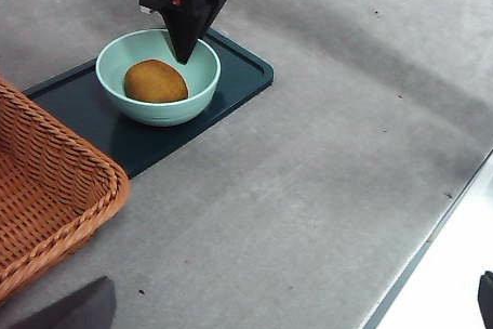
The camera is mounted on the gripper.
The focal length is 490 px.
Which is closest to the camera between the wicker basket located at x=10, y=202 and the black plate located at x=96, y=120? wicker basket
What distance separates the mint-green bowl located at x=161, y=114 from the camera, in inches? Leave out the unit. 19.1
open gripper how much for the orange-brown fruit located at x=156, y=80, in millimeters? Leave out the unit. 60
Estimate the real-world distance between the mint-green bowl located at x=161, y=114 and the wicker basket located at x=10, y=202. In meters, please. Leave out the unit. 0.153
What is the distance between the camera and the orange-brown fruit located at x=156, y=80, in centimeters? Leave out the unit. 49.9
